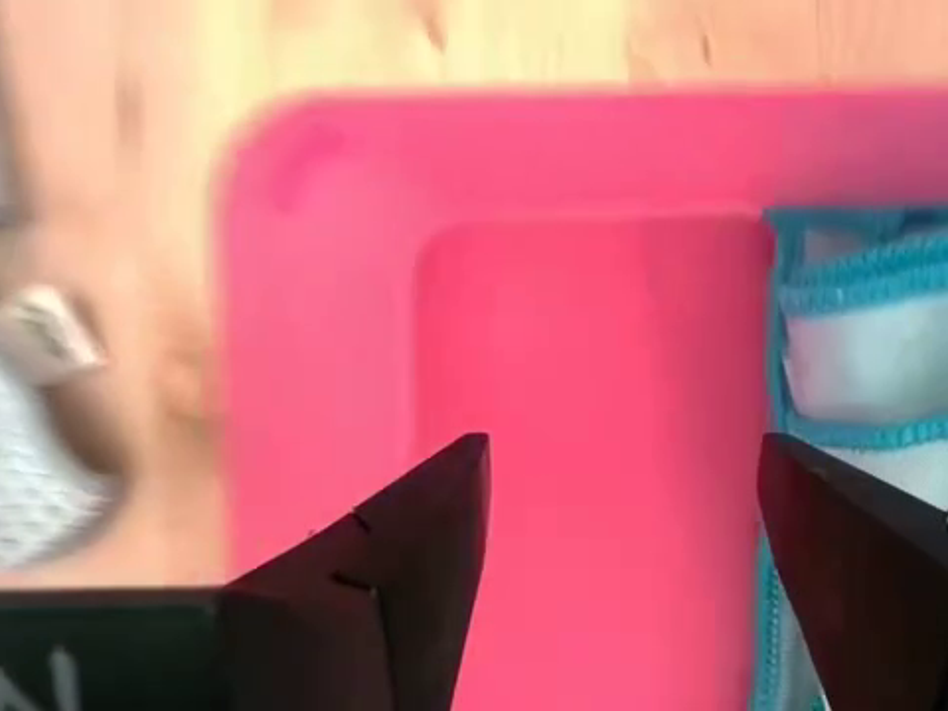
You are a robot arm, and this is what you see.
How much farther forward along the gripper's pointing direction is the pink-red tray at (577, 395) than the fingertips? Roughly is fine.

About 7 cm

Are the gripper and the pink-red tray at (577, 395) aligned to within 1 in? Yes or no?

Yes

